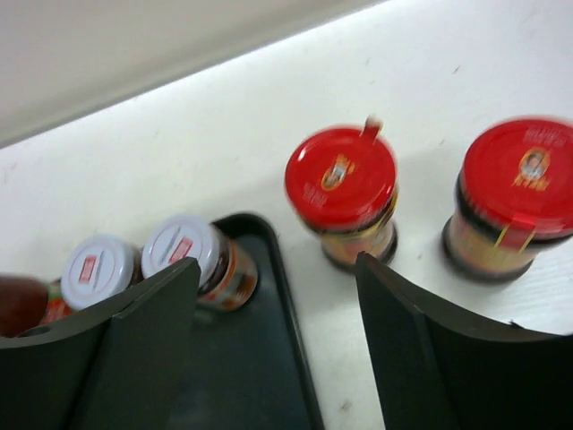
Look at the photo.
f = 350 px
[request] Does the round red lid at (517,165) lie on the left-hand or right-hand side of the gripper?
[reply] Right, as far as I can tell.
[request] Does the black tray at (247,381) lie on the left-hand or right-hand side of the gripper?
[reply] Left, as far as I can tell.
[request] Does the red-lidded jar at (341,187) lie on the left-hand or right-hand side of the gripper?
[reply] Right, as far as I can tell.
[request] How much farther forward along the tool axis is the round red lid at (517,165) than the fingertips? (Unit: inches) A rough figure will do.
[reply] Around 2 in forward.
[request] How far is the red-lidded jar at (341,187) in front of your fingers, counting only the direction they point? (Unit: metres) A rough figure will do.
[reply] 0.06 m forward.
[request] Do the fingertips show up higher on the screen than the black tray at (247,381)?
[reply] Yes.
